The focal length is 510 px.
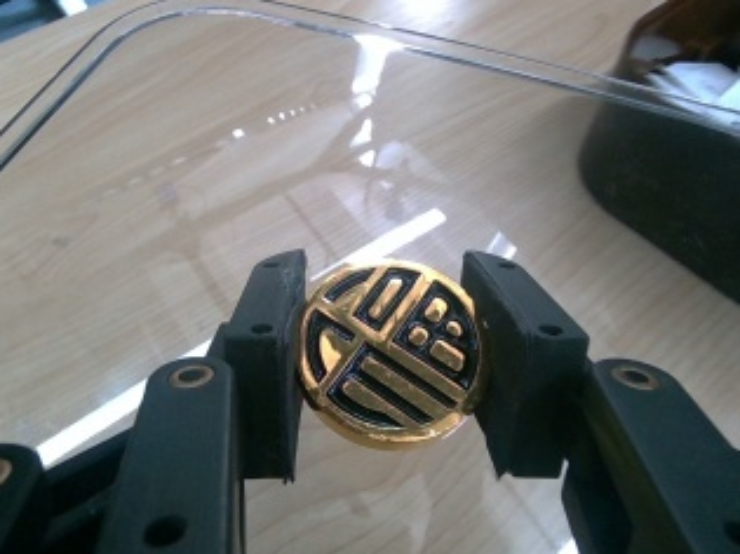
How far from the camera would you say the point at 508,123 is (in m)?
0.278

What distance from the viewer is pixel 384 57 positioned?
31.3 cm

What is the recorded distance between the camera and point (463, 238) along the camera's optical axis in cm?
23.6

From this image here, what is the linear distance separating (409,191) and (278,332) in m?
0.187

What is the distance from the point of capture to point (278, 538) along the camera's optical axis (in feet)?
0.553

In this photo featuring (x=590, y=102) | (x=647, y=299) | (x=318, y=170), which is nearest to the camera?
(x=647, y=299)

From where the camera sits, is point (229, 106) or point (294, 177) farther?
point (229, 106)

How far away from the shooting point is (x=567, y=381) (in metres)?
0.076

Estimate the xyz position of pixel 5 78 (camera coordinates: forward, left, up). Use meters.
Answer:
(0.313, 0.236, 0.129)

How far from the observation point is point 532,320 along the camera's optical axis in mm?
79

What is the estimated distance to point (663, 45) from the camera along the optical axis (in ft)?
0.808

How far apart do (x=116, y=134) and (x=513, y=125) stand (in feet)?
0.722

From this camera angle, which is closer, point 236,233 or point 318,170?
point 236,233

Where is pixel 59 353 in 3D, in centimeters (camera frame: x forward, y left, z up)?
(20.6, 13.1, -3.2)

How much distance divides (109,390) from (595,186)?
0.231 meters

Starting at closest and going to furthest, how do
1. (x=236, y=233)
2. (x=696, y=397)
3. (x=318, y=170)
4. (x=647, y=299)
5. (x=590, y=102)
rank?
(x=696, y=397) < (x=647, y=299) < (x=236, y=233) < (x=318, y=170) < (x=590, y=102)

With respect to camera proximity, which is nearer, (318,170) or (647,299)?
(647,299)

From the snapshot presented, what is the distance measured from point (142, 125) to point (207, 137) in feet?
0.140

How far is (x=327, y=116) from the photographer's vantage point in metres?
0.284

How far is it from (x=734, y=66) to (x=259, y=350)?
0.304 m

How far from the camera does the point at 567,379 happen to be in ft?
0.249

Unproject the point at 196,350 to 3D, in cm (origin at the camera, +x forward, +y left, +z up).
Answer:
(20.5, 7.1, -3.0)

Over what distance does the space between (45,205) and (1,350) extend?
83mm
